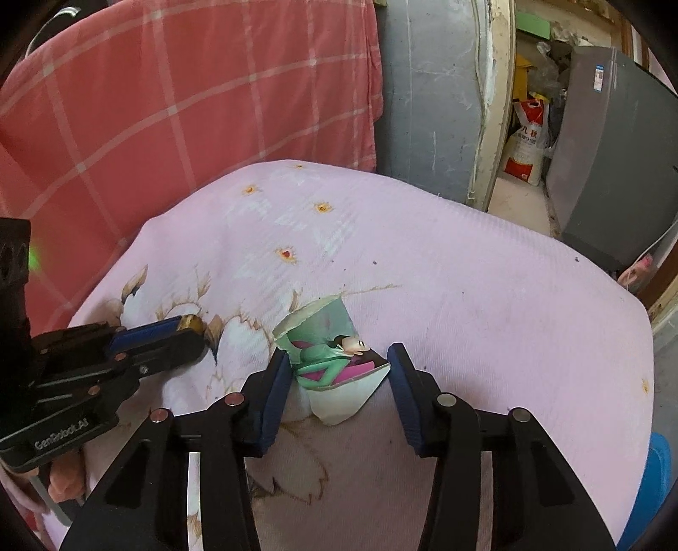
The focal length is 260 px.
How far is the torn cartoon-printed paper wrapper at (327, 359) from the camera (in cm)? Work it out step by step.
True size ≈ 3.4 cm
Edges: (297, 381), (359, 337)
Size in the image = √((359 - 297)² + (381 - 337)²) = 76 px
Depth = focal length · true size / size in the image = 260 · 3.4 / 76 = 11.6 cm
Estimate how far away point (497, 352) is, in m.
0.103
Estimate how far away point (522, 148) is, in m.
0.944
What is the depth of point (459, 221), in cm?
16.5
